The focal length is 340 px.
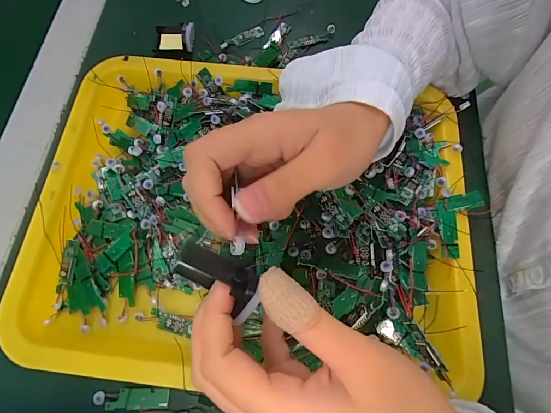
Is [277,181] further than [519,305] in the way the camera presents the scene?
No

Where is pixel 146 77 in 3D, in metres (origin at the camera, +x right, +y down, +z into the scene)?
(-0.122, -0.121, 0.308)

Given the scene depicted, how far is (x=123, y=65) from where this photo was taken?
1.000 feet

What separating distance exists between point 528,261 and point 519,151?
0.079 m

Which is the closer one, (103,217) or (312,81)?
(312,81)

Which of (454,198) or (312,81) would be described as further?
(454,198)

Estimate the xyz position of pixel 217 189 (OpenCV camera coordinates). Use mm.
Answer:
(-26, -8, 149)

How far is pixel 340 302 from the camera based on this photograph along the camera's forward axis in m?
0.249

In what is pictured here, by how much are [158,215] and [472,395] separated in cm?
25.1

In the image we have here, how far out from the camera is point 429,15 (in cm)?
26.3

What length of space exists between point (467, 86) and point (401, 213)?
0.150 m

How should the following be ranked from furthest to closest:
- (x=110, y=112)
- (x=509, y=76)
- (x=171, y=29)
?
(x=171, y=29) > (x=110, y=112) > (x=509, y=76)

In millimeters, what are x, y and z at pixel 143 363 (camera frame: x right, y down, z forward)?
(-89, 103, 228)

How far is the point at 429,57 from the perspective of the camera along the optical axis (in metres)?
0.257

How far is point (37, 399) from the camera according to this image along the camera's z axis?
25.2 centimetres

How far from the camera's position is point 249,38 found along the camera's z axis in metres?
0.358

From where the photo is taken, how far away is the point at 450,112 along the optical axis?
293mm

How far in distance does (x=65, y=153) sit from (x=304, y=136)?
0.220m

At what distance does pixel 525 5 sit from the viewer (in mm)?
221

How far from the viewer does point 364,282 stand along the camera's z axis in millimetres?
248

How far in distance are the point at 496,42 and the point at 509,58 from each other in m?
0.016

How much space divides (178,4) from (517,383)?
482 millimetres

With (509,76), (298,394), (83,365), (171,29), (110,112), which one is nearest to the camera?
(298,394)
